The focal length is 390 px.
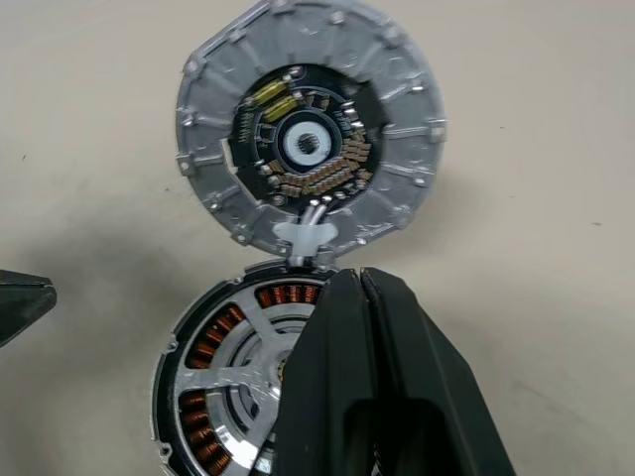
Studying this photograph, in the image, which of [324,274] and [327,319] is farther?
[324,274]

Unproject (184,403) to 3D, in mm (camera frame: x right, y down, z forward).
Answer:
(-42, 53, 125)

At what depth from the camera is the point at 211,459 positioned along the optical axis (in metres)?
0.12

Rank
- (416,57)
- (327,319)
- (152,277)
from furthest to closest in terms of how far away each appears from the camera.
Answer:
(152,277) → (416,57) → (327,319)

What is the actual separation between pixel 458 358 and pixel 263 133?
0.330ft

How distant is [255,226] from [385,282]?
7.7cm

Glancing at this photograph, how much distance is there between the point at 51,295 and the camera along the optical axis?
0.15 m

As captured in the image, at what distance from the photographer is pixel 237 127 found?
0.446 ft

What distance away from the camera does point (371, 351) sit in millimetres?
65

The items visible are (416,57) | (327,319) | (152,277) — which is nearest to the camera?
(327,319)

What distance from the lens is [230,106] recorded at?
0.429 feet

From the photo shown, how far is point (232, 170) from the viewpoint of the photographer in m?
0.14

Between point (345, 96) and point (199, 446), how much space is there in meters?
0.12

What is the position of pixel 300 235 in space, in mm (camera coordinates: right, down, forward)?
(-5, -1, 149)

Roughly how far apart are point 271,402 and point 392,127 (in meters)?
0.10

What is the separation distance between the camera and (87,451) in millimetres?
144

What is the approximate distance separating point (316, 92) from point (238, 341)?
3.52 inches

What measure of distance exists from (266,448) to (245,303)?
48 mm

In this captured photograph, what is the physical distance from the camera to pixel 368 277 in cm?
9.2

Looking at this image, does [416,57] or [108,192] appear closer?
[416,57]

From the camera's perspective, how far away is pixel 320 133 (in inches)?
5.42

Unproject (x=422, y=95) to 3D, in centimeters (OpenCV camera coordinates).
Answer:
(3.5, -4.6, 12.5)
